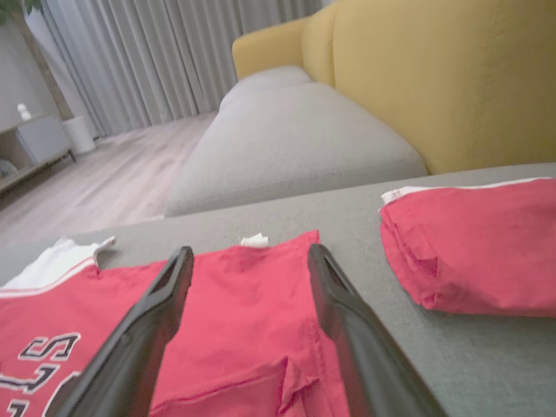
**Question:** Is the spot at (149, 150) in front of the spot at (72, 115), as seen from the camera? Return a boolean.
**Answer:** true

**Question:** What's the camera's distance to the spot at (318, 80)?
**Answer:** Around 1.73 metres.

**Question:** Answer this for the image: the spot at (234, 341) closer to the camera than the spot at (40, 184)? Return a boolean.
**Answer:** true

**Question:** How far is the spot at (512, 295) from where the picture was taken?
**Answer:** Somewhere near 0.17 metres.

